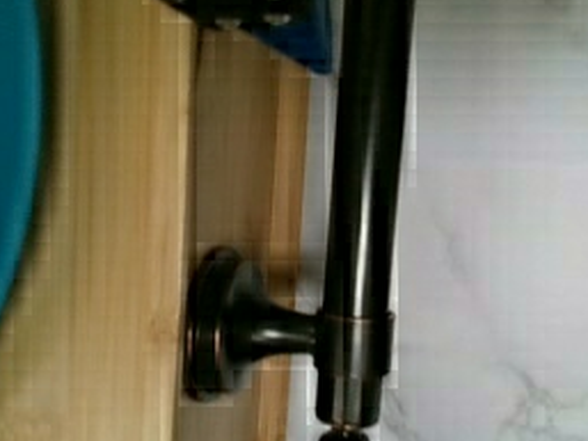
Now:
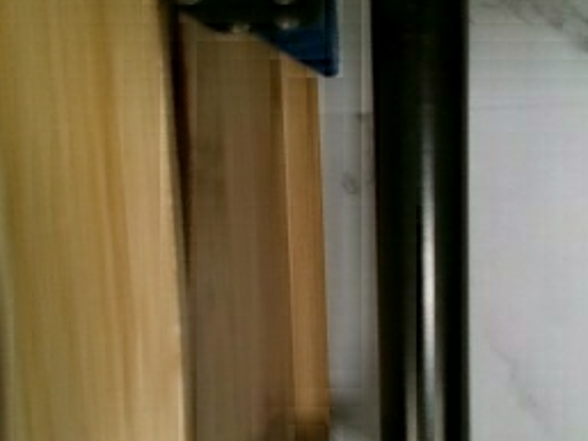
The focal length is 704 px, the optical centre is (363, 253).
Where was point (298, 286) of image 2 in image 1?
[284, 149]
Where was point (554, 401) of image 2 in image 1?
[481, 270]
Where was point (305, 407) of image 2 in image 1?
[280, 251]
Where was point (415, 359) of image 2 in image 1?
[360, 164]
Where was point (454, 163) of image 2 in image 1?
[403, 21]
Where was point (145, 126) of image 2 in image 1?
out of view
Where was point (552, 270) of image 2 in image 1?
[490, 162]
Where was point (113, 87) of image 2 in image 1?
out of view
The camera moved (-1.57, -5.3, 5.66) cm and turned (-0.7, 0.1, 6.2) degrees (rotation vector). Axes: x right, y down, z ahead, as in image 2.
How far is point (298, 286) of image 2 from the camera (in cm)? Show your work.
Same point in image 1: (284, 149)
Lens distortion: small
With the camera's turn undone = (284, 149) rotated by (0.7, -0.1, -6.2) degrees = (271, 149)
Parallax in y = 149 - 286 = -137 px
Pixels from centre = 149 - 253 = -104 px
Depth = (focal length * move down - pixels from centre * move ahead) / parallax = (704 * (-5.3) - (-104) * 5.66) / (-137) = (-3731.2 - (-588.64)) / (-137) = -3142.56 / (-137) = 22.9 cm
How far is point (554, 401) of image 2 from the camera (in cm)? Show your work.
Same point in image 1: (481, 270)
Lens distortion: small
With the camera's turn undone = (481, 270) rotated by (0.7, -0.1, -6.2) degrees = (480, 249)
Parallax in y = 249 - 401 = -152 px
Pixels from centre = 249 - 253 = -4 px
Depth = (focal length * move down - pixels from centre * move ahead) / parallax = (704 * (-5.3) - (-4) * 5.66) / (-152) = (-3731.2 - (-22.64)) / (-152) = -3708.56 / (-152) = 24.4 cm
